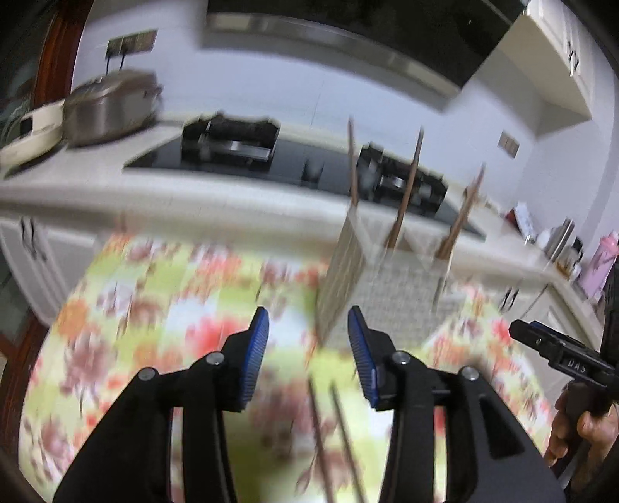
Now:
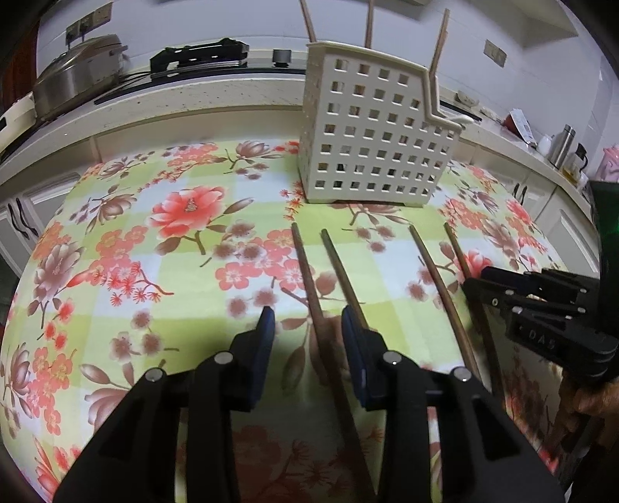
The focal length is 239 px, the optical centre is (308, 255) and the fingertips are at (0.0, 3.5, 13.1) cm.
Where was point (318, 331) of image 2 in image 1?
[321, 458]
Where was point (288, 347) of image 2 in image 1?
[300, 470]
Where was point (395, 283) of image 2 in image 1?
[378, 430]
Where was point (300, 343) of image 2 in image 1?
[307, 467]
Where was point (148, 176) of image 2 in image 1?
[177, 283]
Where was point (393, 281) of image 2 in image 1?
[376, 429]
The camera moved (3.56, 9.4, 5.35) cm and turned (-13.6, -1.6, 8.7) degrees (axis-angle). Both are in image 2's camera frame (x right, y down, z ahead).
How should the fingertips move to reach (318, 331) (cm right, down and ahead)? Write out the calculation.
Same point in image 1: (321, 458)
Lens distortion: too large to triangulate
Depth by eye ≈ 14.3 cm
Right of the camera ≈ 0.6 cm
Down from the camera ≈ 4.7 cm
From the fingertips = (right, down, depth) - fingertips = (0.6, 4.7, 14.3) - (0.0, 3.5, 13.1) = (0.6, 1.2, 1.2) cm
Between the fingers? maybe
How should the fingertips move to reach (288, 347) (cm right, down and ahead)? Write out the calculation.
Same point in image 1: (300, 470)
Lens distortion: too large to triangulate
Depth by eye ≈ 13.4 cm
Right of the camera ≈ -1.2 cm
Down from the camera ≈ 5.5 cm
From the fingertips = (right, down, depth) - fingertips = (-1.2, 5.5, 13.4) - (0.0, 3.5, 13.1) = (-1.2, 2.0, 0.3) cm
Between the fingers? no
